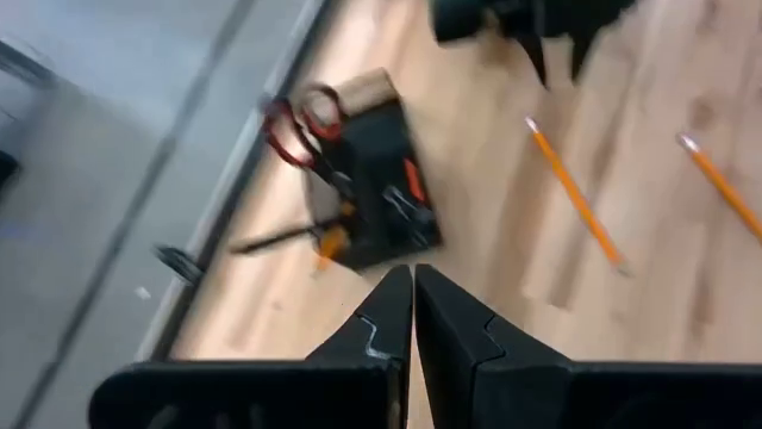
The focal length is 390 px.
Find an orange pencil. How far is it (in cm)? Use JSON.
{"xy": [597, 228], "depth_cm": 37.4}
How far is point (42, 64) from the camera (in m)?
2.363
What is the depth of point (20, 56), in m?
2.322
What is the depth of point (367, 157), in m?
0.459
